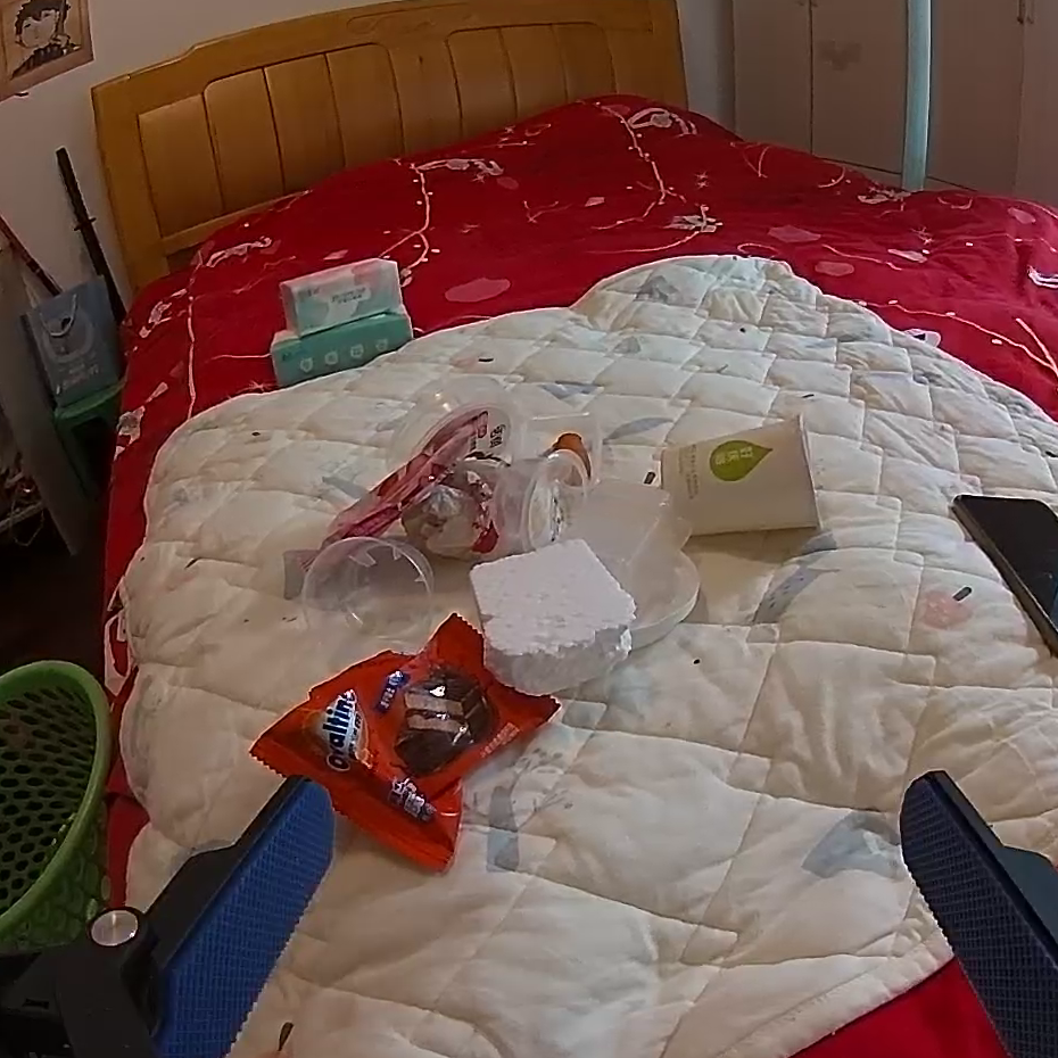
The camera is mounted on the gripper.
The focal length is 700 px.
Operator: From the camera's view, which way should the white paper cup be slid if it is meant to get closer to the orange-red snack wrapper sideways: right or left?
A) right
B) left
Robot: B)
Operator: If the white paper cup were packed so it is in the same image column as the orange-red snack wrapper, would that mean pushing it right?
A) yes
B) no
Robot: B)
